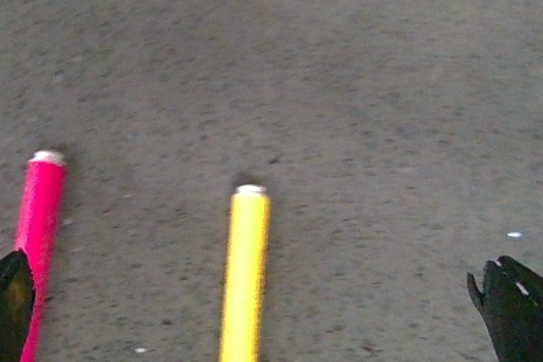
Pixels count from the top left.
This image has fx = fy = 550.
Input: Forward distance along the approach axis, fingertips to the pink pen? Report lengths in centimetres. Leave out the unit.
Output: 13.7
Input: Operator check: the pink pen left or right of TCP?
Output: left
